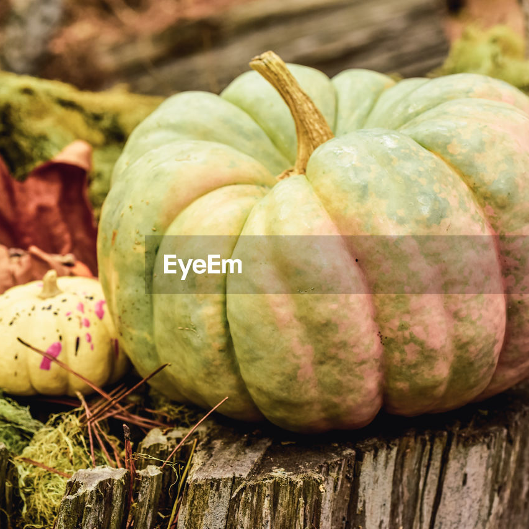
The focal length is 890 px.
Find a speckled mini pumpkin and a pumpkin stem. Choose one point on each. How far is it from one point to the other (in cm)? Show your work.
Speckled mini pumpkin: at (51, 332), depth ≈ 50.2 cm
Pumpkin stem: at (298, 109), depth ≈ 48.6 cm
Difference in the image plane ≈ 18.5 cm
Depth difference = 50.2 - 48.6 = 1.6 cm
Total distance = sqrt(difference in the image plane^2 + depth difference^2) = sqrt(18.5^2 + 1.6^2) = 18.6 cm
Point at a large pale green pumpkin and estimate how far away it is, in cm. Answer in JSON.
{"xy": [348, 194], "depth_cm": 42.4}
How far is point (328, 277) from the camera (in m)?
0.419
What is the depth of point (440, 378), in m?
0.436
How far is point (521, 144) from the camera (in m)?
0.449
